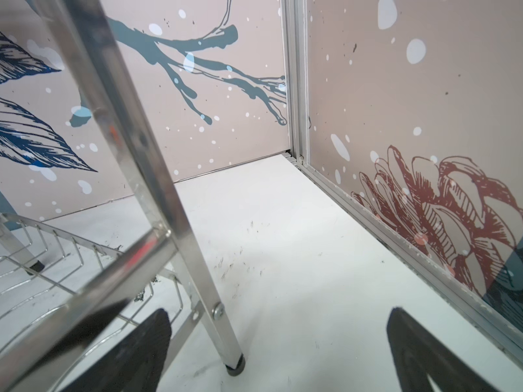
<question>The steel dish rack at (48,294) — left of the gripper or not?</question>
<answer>Yes</answer>
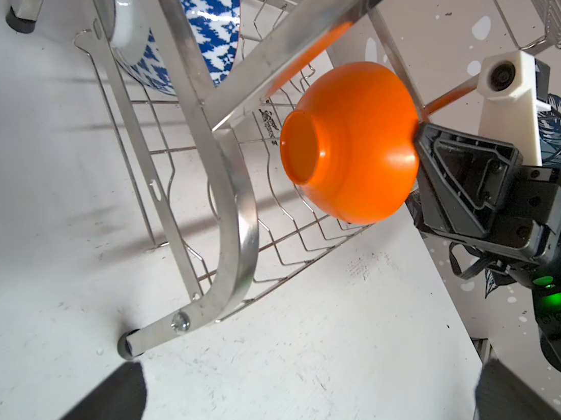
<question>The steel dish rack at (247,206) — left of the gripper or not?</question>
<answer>Yes</answer>
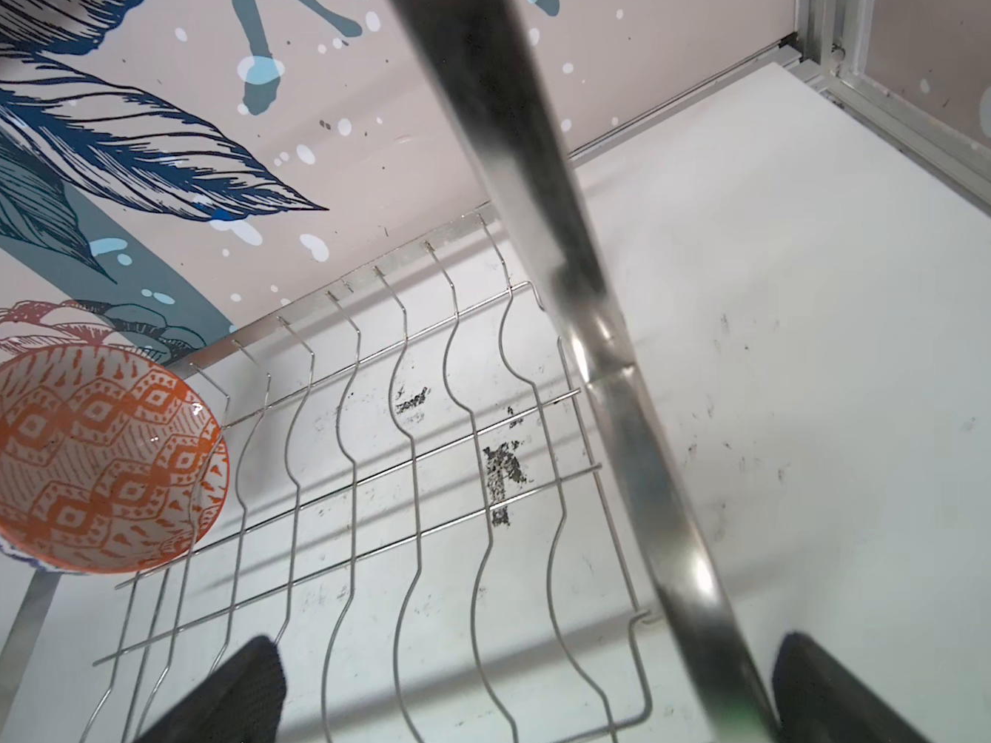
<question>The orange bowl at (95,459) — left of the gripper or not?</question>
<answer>Yes</answer>
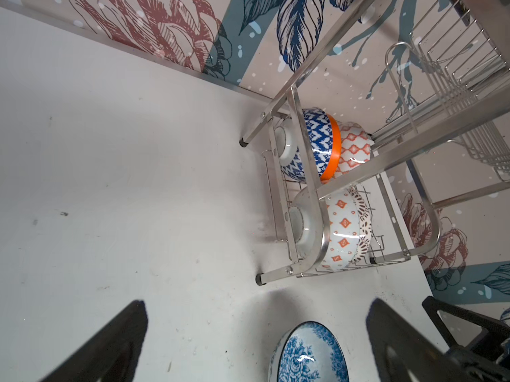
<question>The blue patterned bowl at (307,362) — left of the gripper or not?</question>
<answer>No</answer>
